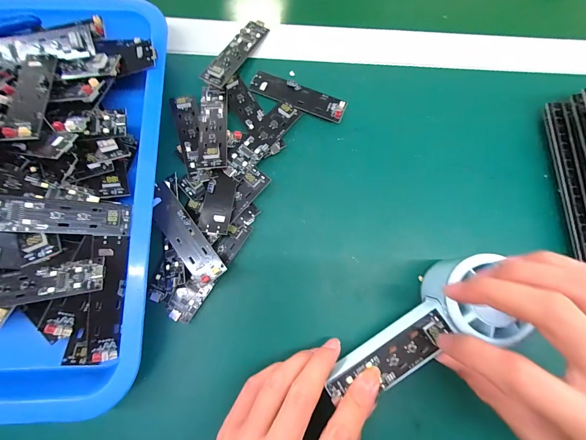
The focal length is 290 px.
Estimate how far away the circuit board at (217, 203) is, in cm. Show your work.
Edges: (223, 172), (209, 235)
Real span: about 5.2 cm
Apparent span = sqrt((223 - 209)^2 + (235 - 172)^2) = 65 px
Depth = focal length * real span / apparent span = 290 * 5.2 / 65 = 23.2 cm
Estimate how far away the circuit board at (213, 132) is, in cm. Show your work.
Edges: (211, 86), (211, 169)
Real span: about 7.1 cm
Apparent span = 169 - 86 = 83 px
Depth = focal length * real span / apparent span = 290 * 7.1 / 83 = 24.8 cm
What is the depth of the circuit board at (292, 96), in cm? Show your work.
Edges: (252, 78), (343, 113)
Real span: about 9.1 cm
Apparent span = sqrt((343 - 252)^2 + (113 - 78)^2) = 97 px
Depth = focal length * real span / apparent span = 290 * 9.1 / 97 = 27.2 cm
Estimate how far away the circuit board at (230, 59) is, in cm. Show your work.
Edges: (262, 22), (208, 85)
Real span: about 7.8 cm
Apparent span = sqrt((262 - 208)^2 + (85 - 22)^2) = 83 px
Depth = focal length * real span / apparent span = 290 * 7.8 / 83 = 27.3 cm
